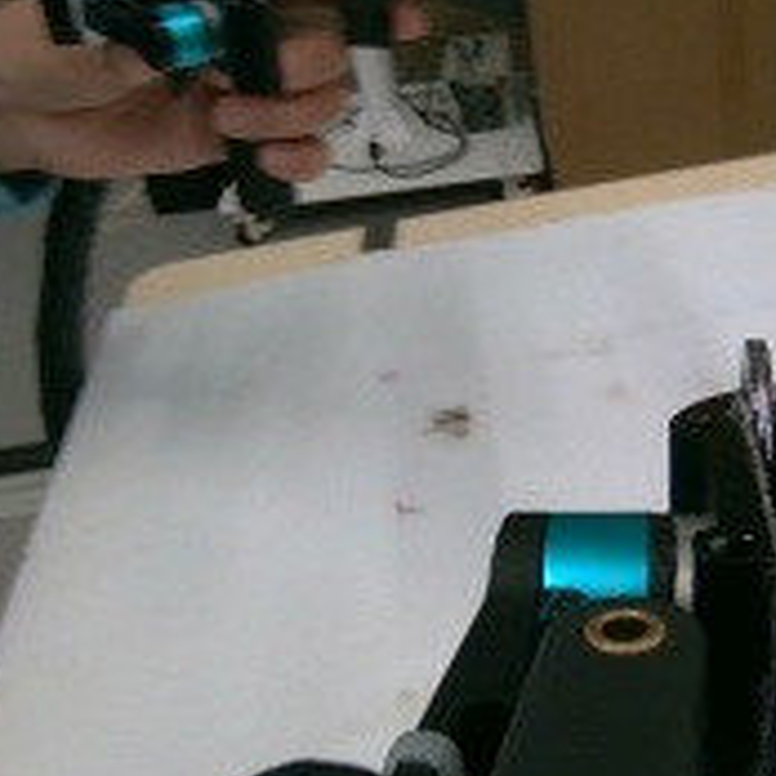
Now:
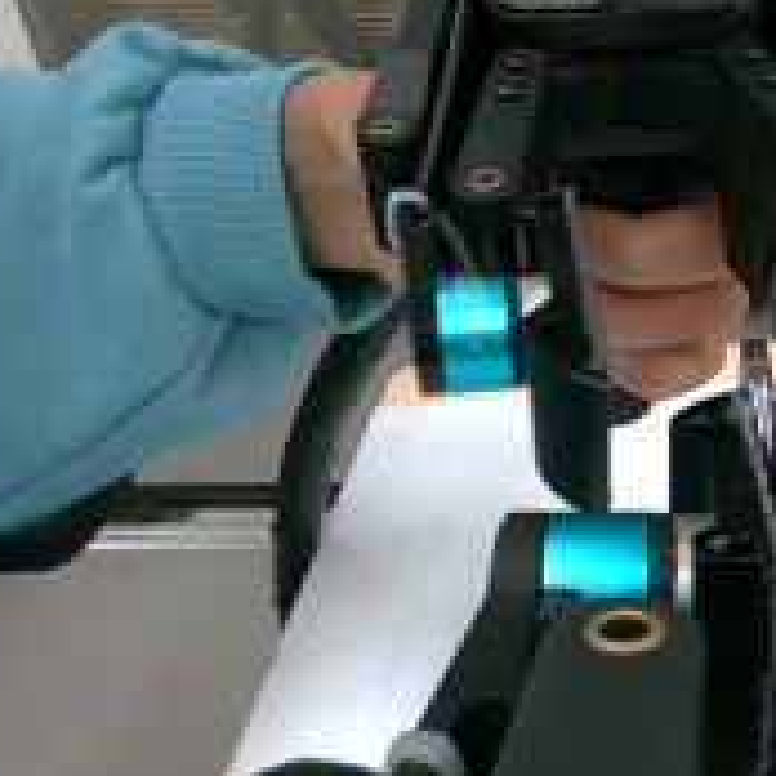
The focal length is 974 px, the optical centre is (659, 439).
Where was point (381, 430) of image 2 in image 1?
[124, 329]
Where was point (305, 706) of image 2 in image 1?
[64, 591]
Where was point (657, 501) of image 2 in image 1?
[407, 353]
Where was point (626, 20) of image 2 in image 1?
out of view
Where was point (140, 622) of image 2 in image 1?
out of view
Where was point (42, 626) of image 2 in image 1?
out of view
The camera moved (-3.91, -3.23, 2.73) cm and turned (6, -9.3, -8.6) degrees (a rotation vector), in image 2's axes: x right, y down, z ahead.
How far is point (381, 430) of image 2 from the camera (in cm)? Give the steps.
Match in image 1: (124, 329)
Lens distortion: small
Corrected for the turn = (124, 329) rotated by (-6, 9.3, 8.6) degrees = (331, 374)
Disparity in y = 374 - 430 = -56 px
Pixels from centre = 374 - 439 = -65 px
Depth = (focal length × move down - pixels from centre × move ahead) / disparity = (974 × (-3.23) - (-65) × 2.73) / (-56) = (-3146.02 - (-177.45)) / (-56) = -2968.57 / (-56) = 53.0 cm
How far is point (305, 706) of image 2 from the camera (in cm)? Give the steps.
Match in image 1: (64, 591)
Lens distortion: small
Corrected for the turn = (64, 591) rotated by (-6, 9.3, 8.6) degrees = (233, 606)
Disparity in y = 606 - 706 = -100 px
Pixels from centre = 606 - 439 = 167 px
Depth = (focal length × move down - pixels from centre × move ahead) / disparity = (974 × (-3.23) - 167 × 2.73) / (-100) = (-3146.02 - 455.91) / (-100) = -3601.93 / (-100) = 36.0 cm
